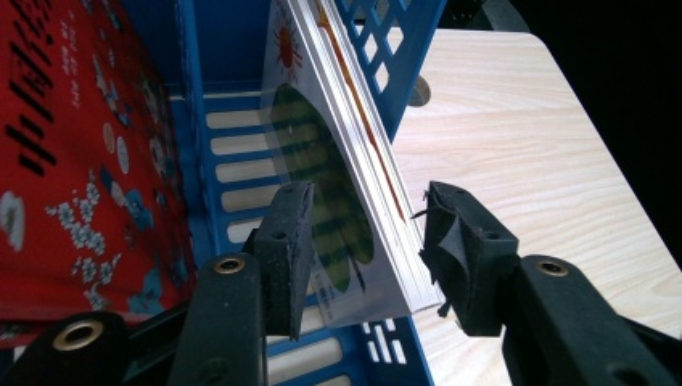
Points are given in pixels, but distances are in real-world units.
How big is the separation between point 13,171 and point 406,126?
0.302m

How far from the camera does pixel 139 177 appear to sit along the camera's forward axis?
0.162m

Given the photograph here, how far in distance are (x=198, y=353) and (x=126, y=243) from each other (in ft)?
0.331

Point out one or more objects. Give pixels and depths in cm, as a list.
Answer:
- white books (354, 160): 14.9 cm
- red book (73, 160): 10.7 cm

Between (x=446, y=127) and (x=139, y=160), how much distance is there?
283mm

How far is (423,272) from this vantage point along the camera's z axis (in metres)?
0.127

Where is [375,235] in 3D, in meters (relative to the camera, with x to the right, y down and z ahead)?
(0.014, 0.017, 0.139)

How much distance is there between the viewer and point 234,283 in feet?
0.215

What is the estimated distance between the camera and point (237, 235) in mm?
250

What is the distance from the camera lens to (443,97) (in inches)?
14.69

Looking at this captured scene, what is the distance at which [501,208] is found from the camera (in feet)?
1.099

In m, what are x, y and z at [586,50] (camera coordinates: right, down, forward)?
(0.817, -0.475, 1.151)

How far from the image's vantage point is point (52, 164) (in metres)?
0.095

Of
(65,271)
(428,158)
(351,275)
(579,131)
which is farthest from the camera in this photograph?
(579,131)

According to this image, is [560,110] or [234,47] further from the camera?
[560,110]

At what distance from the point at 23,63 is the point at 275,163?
185 millimetres

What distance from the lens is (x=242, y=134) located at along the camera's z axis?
28.4 cm
